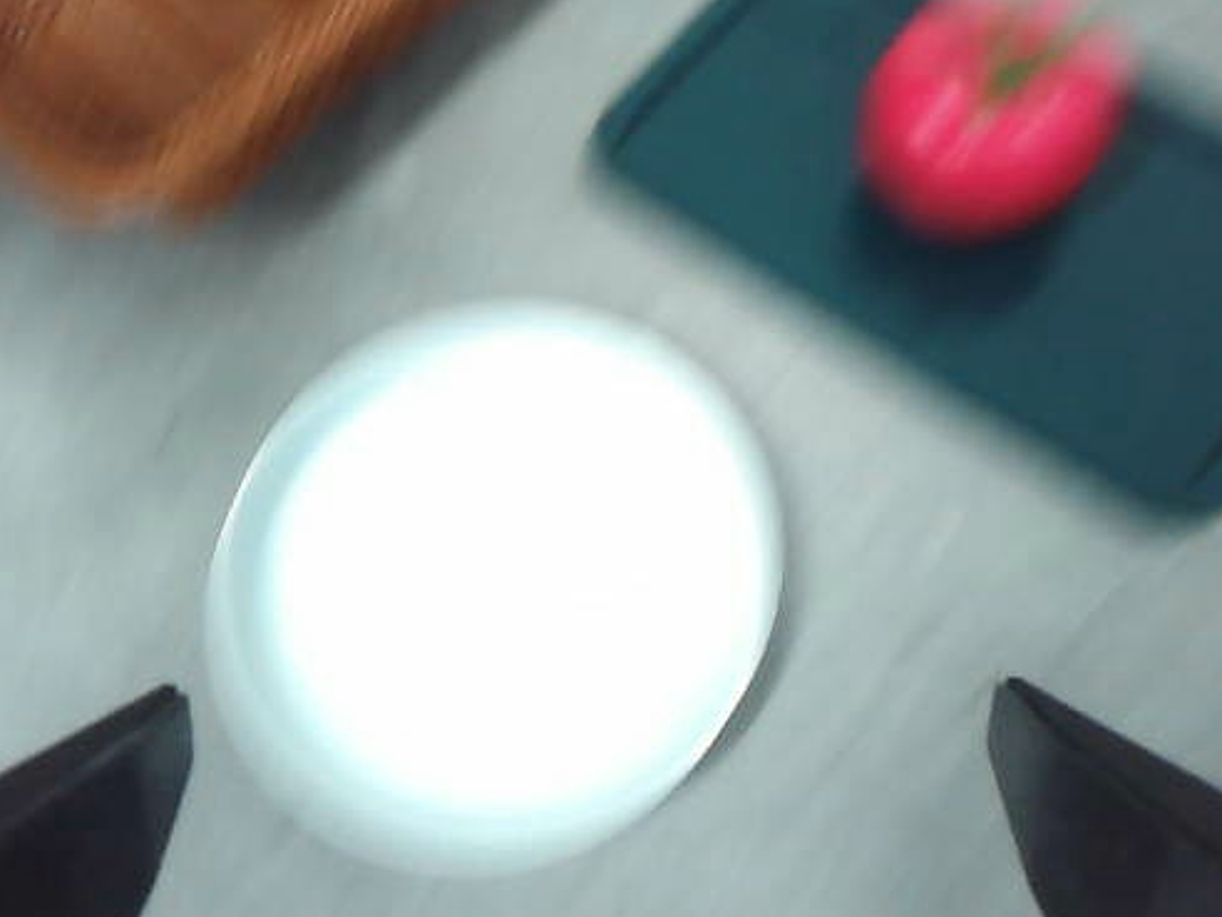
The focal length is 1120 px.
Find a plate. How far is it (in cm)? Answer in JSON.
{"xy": [500, 580], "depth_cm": 38.1}
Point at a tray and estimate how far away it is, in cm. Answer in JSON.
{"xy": [1195, 277], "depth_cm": 39.4}
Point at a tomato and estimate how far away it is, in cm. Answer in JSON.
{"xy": [989, 103], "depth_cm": 36.2}
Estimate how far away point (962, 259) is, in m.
0.407
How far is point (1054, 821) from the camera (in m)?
0.107
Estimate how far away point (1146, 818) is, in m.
0.092
